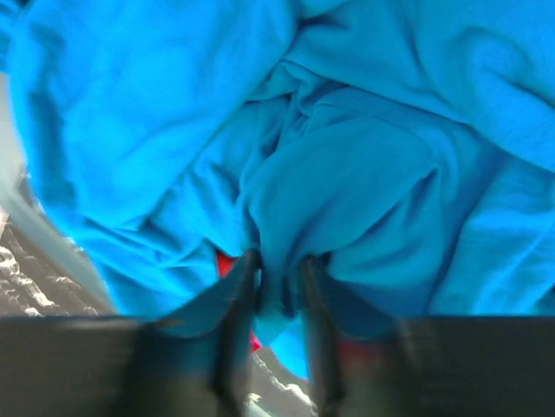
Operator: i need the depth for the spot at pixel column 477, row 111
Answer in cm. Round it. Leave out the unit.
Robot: 11
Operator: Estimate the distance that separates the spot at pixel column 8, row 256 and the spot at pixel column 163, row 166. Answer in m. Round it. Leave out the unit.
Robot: 0.33
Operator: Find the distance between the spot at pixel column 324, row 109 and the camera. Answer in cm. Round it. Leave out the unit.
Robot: 14
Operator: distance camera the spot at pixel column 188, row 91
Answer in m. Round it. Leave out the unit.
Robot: 0.17
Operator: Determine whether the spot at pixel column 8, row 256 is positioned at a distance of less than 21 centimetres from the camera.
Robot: no
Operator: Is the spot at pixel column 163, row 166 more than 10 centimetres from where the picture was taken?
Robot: yes
